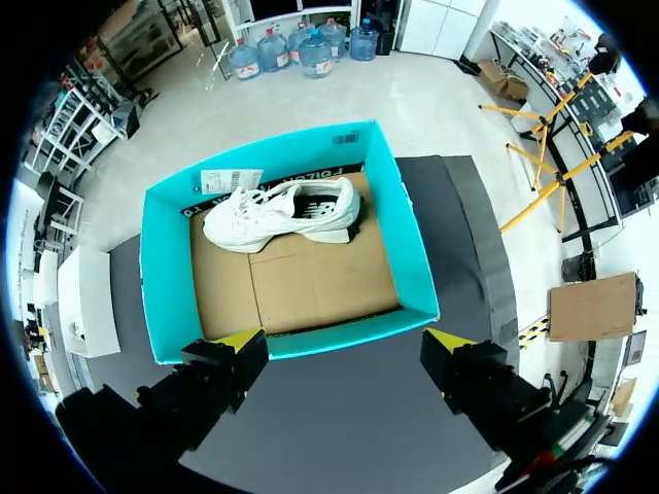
(1) Quick one: depth of the paper tag at [229, 182]? [metres]
Solution: 0.326 m
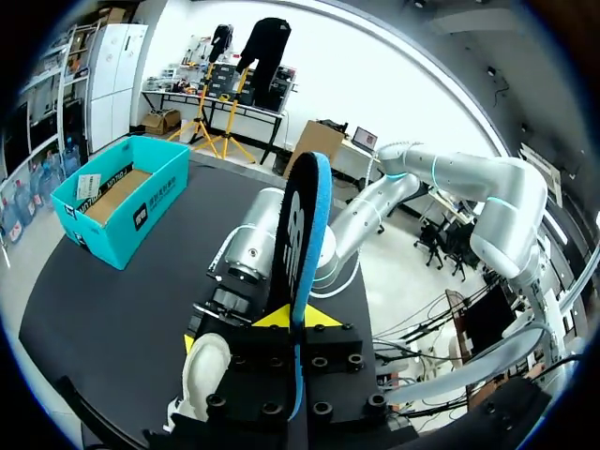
(2) Quick one: depth of the point at [467, 258]? [metres]
Solution: 2.534 m
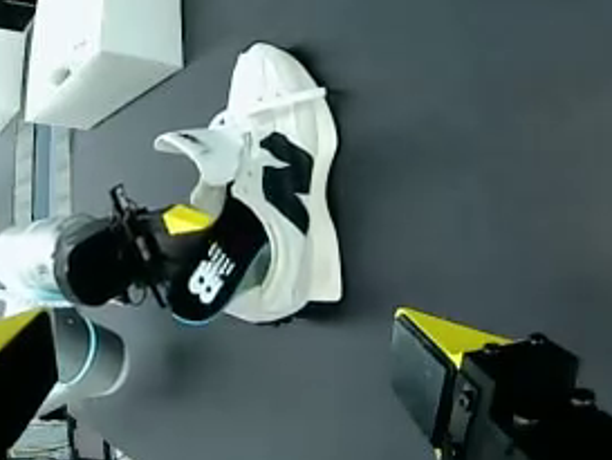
(3) Quick one: depth of the shoe at [292, 180]? [metres]
Solution: 0.445 m
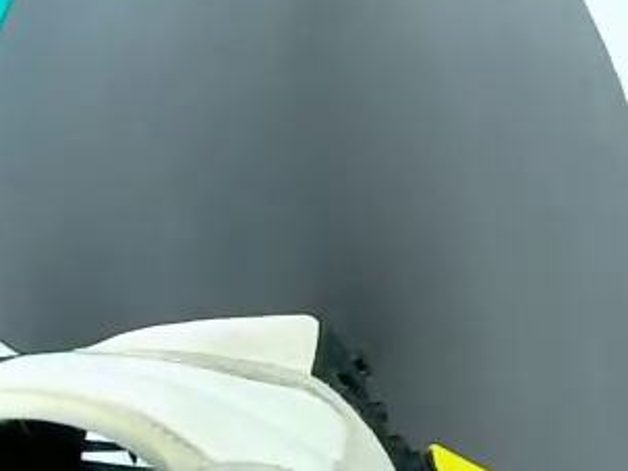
(4) Quick one: depth of the point at [77, 378]? [metres]
Solution: 0.073 m
